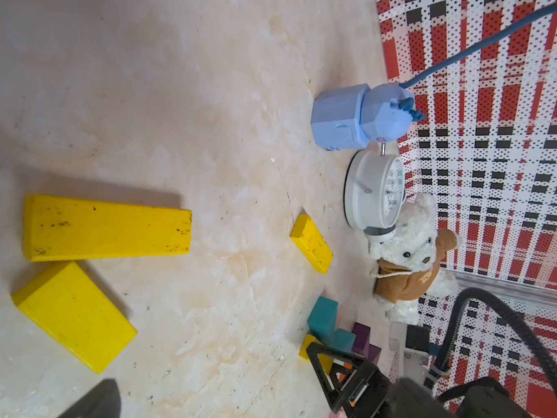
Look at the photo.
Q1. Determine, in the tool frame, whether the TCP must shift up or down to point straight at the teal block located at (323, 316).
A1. You'd move down.

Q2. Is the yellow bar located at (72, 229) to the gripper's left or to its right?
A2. Left, as far as I can tell.

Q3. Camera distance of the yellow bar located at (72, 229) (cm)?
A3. Looks like 14.3cm.

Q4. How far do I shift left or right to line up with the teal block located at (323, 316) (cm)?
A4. Approximately 9.4cm right.

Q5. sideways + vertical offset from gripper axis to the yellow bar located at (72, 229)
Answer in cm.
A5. It's 9.3cm left and 2.7cm up.

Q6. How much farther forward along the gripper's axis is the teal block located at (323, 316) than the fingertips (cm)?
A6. Close to 22.9cm.

